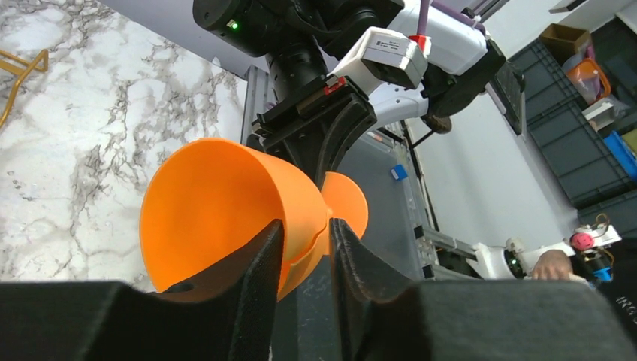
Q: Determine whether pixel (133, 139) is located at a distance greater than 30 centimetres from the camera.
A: Yep.
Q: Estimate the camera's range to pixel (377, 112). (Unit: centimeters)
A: About 49 centimetres.
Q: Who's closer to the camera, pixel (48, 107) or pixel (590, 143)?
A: Pixel (48, 107).
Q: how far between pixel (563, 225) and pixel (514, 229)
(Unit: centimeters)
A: About 26 centimetres.
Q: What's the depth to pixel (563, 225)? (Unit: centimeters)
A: About 189 centimetres.
